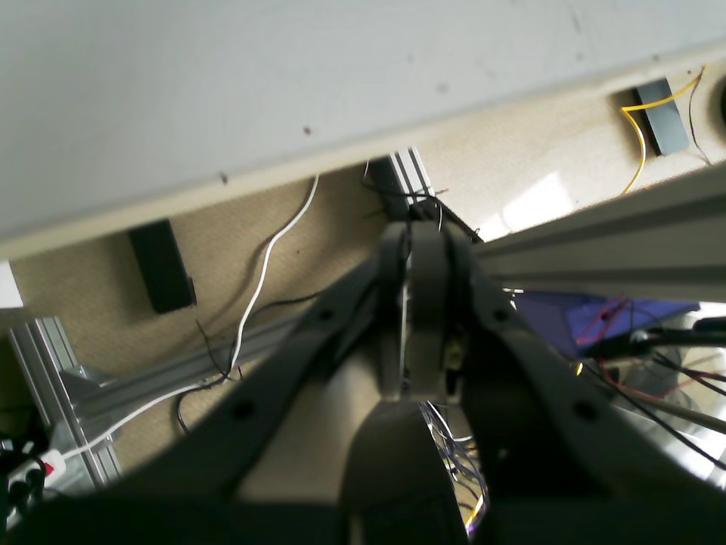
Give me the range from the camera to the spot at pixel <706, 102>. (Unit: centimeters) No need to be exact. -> 82 cm.
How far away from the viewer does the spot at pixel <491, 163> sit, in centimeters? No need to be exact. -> Its depth is about 69 cm.
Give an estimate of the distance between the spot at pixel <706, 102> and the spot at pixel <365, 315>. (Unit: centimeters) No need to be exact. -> I get 113 cm.
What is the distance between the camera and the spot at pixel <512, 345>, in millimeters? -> The depth is 72 mm.
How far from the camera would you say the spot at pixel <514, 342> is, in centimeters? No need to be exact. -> Roughly 7 cm from the viewpoint.
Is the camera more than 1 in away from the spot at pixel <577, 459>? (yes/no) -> yes
